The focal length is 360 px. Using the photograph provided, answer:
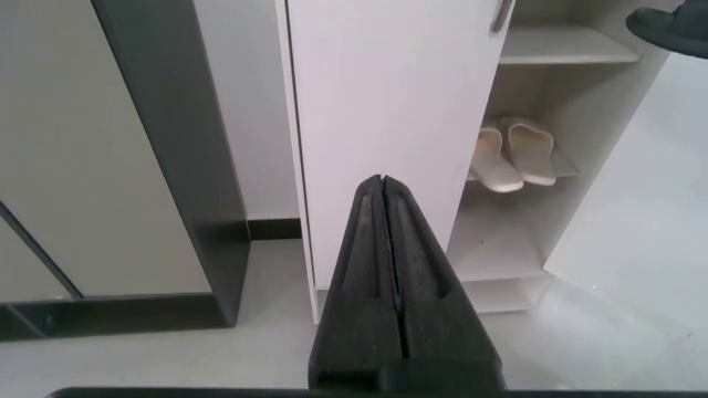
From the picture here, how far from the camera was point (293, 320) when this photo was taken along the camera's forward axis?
2.738 feet

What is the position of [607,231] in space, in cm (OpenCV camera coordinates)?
(43.9, 5.1, 62.2)

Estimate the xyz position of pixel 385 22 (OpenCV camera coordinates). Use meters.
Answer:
(0.038, -0.195, 0.399)

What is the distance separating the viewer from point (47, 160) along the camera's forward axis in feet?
1.603

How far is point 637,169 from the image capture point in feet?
1.786

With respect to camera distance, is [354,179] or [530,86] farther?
[530,86]

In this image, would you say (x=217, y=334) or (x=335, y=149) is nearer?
(x=335, y=149)

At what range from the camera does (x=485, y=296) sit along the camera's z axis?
0.850 m

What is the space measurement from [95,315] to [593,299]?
1126 mm

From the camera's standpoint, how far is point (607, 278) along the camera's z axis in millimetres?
669

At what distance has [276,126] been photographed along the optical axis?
30.87 inches

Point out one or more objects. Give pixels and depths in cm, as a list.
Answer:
- pale floor [221,354]: 77.3 cm

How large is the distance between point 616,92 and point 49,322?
3.764 ft

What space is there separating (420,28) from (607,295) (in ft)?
2.024

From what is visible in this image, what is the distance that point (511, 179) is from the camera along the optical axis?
61.6 cm

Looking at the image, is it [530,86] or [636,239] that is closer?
[636,239]

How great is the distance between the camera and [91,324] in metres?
0.791

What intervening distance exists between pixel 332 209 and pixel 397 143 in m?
0.151
